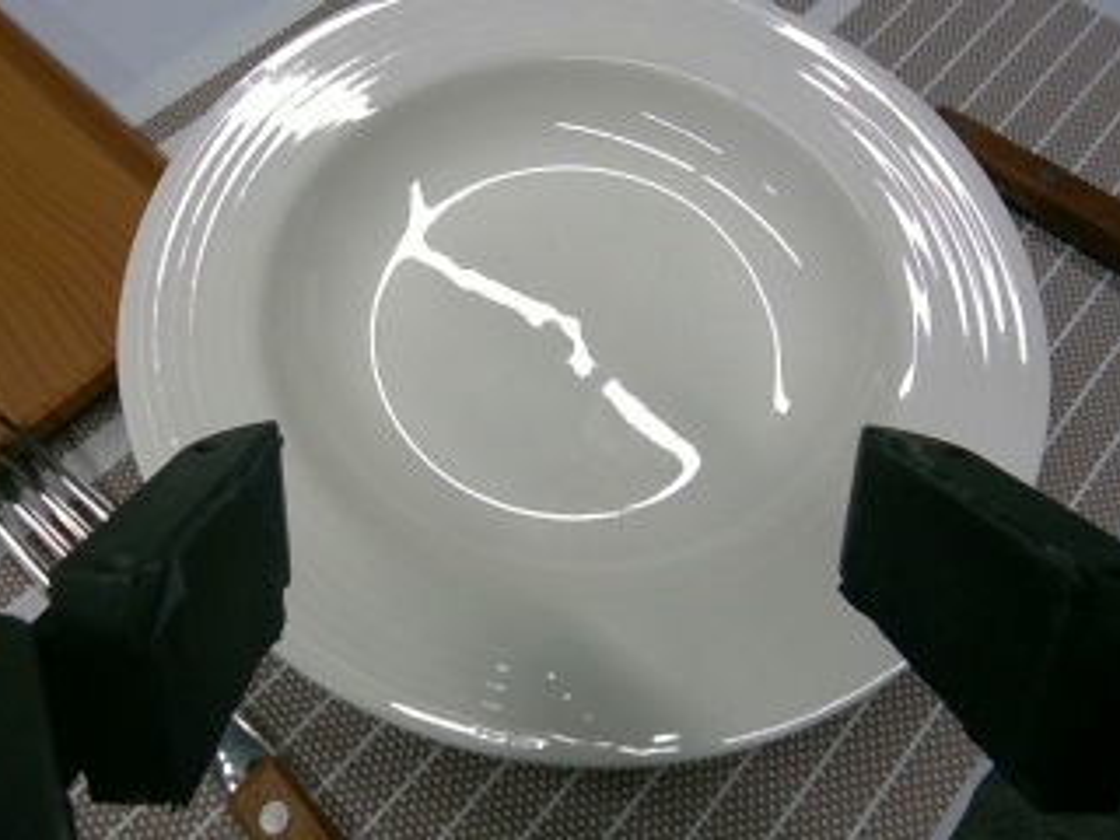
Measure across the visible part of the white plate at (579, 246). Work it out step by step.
Physical size ≈ 20.3 cm
Opposite edges: (124, 383), (1048, 383)
Size in the image = 1048 - 124 = 924 px
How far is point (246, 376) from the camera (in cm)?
17.4
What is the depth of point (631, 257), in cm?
21.1
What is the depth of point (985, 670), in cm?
6.9
